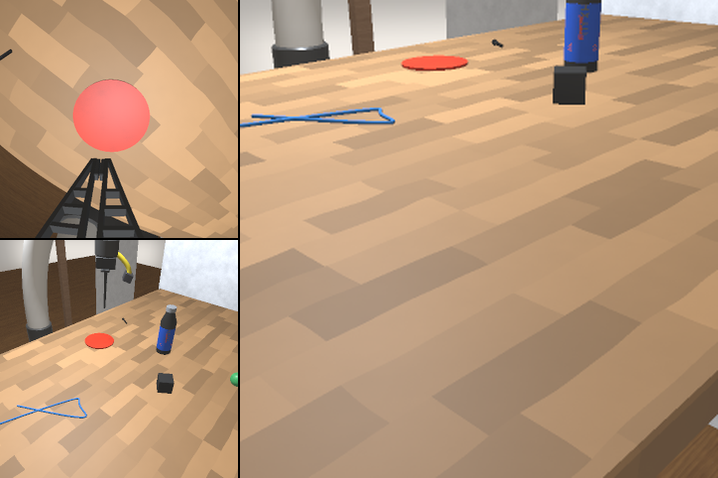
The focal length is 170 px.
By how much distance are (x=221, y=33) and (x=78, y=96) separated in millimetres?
211

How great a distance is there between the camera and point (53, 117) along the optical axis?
0.729 ft

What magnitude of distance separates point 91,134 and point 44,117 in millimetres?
71

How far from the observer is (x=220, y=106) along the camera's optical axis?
220 mm

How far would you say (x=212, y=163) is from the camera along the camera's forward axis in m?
0.256

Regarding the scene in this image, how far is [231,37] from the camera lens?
0.603 feet

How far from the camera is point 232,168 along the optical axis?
0.264m

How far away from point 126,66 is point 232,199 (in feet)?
1.200

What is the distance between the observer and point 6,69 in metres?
0.195

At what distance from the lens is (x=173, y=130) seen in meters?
0.232

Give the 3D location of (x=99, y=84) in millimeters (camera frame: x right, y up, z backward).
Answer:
(-24, 42, -204)

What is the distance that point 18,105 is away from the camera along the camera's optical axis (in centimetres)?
21.5

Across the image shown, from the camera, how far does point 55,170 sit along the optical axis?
254mm

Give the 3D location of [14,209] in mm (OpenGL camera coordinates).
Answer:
(-1306, -1119, -1643)

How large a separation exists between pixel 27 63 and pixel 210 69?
0.243m

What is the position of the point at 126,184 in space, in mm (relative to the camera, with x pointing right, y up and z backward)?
(11, -108, -266)
